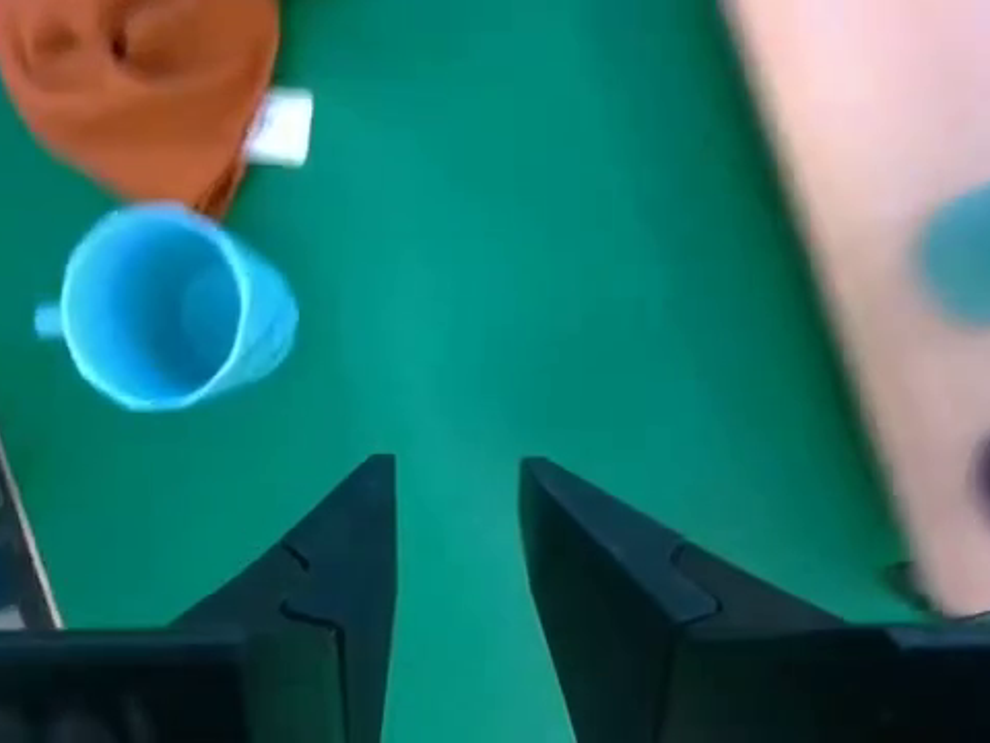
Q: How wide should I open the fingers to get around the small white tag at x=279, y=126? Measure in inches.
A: around 1.3in
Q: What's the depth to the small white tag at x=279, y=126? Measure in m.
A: around 0.388m
